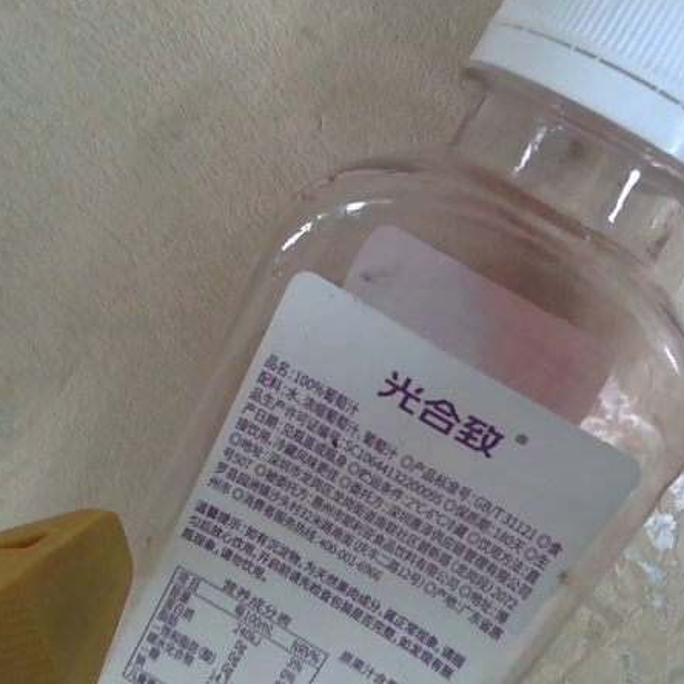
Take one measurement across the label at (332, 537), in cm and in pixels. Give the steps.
Physical size ≈ 5.5 cm
Opposite edges: (201, 474), (521, 629)
Size in pixels = √((521 − 201)² + (629 − 474)²) = 356 px
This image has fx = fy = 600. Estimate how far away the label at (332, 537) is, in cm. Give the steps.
Distance from the camera = focal length × physical size / size in pixels = 600 × 5.5 / 356 = 9.3 cm
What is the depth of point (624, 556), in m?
0.138
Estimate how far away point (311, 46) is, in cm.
10.6
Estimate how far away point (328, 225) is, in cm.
8.1
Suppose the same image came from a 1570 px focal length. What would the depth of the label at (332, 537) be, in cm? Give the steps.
Distance from the camera = focal length × physical size / size in pixels = 1570 × 5.5 / 356 = 24.3 cm
